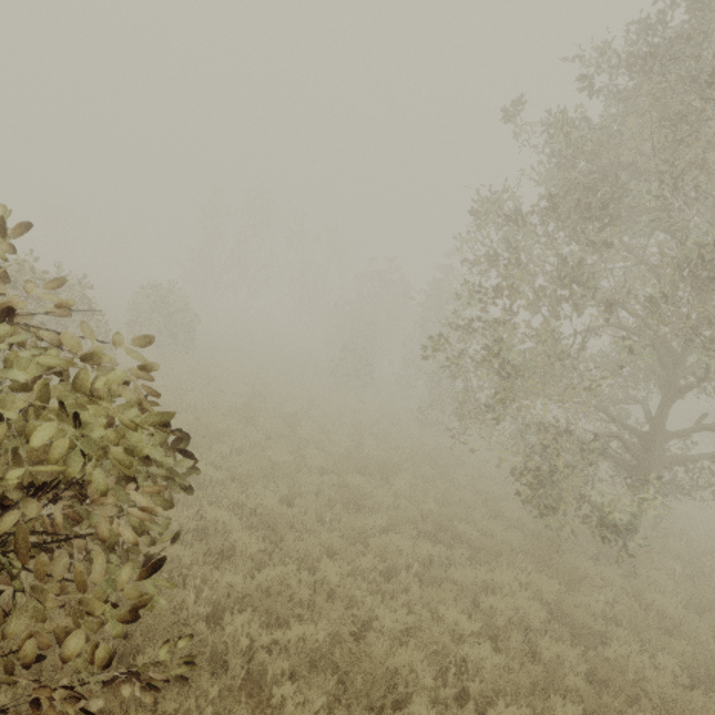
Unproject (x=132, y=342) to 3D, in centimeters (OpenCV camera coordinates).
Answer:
(-134, -8, 284)

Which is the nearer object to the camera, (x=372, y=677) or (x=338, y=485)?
(x=372, y=677)

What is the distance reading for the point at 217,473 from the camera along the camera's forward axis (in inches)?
337

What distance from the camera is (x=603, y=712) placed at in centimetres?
573

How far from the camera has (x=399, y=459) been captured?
45.2 feet

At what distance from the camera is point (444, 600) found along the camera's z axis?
268 inches

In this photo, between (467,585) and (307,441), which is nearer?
(467,585)

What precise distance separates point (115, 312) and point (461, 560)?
73.9 feet

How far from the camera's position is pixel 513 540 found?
9.79 m

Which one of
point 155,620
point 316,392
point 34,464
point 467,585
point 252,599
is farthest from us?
point 316,392

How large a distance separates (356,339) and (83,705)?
25289 mm

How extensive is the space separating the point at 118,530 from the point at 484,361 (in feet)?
23.8

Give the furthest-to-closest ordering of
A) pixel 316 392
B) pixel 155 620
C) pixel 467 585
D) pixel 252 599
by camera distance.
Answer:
pixel 316 392, pixel 467 585, pixel 252 599, pixel 155 620

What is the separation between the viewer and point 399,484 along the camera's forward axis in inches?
429

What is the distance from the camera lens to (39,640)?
2.99 m

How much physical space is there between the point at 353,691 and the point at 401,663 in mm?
621

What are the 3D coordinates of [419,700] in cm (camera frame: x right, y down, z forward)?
(59, 337, 486)

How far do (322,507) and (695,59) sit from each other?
9081 millimetres

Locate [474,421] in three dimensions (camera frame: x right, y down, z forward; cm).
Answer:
(282, 156, 1213)

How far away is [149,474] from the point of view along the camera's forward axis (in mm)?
3917

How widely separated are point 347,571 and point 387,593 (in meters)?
0.65

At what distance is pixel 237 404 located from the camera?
14.2 metres

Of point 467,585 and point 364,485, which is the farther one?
point 364,485
